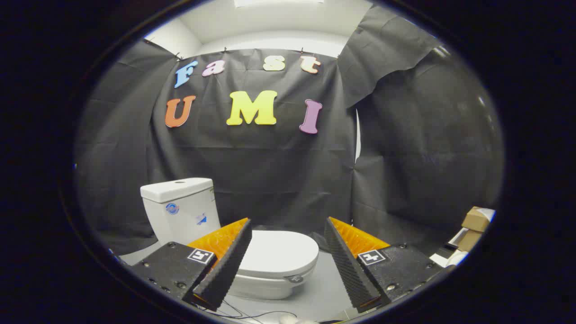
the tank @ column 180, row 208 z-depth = 36.6 cm.
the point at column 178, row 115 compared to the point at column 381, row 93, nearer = The point at column 381, row 93.
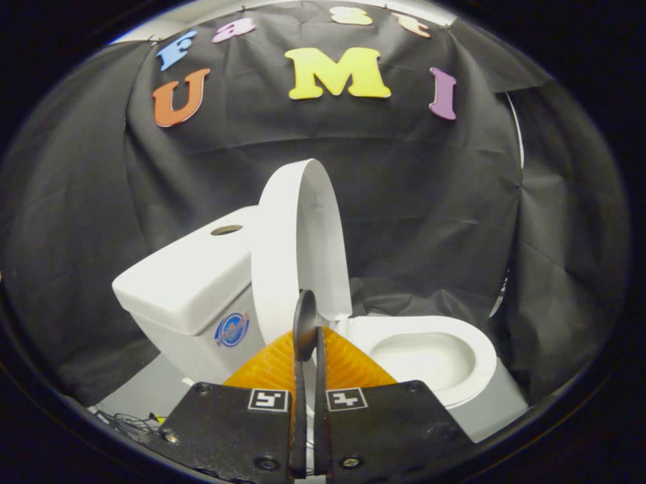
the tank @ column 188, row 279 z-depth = 16.9 cm.
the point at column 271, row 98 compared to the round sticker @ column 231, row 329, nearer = The round sticker @ column 231, row 329.
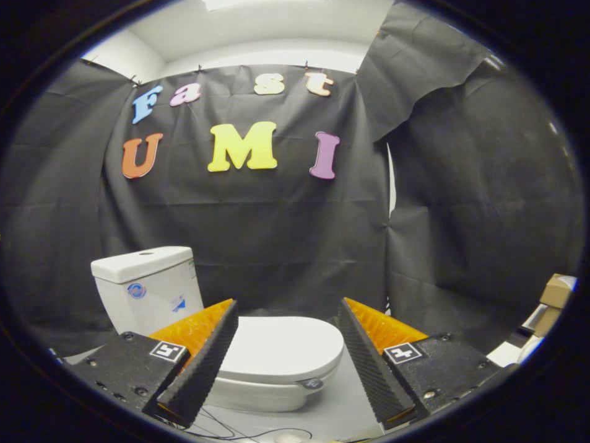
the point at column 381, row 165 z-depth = 97.3 cm.
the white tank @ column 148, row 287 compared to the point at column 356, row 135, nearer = The white tank @ column 148, row 287.
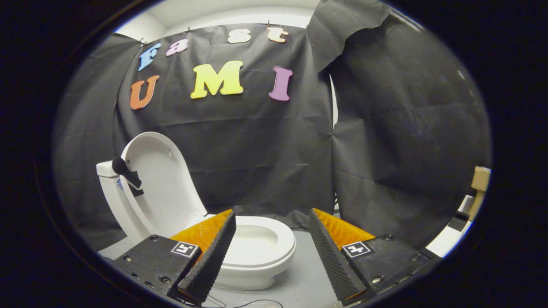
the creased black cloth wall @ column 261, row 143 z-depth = 106.8 cm.
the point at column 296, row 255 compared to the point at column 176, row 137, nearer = The point at column 296, row 255.
